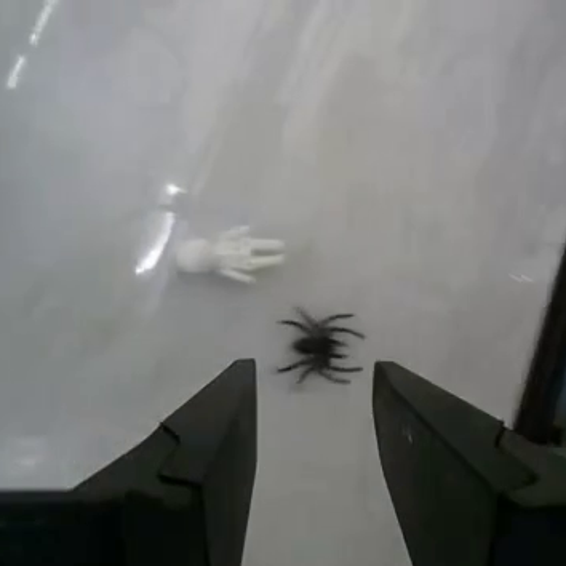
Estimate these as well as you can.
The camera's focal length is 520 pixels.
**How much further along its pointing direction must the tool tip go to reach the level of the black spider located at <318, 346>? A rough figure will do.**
3 in

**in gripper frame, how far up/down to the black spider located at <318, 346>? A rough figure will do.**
down: 1 in

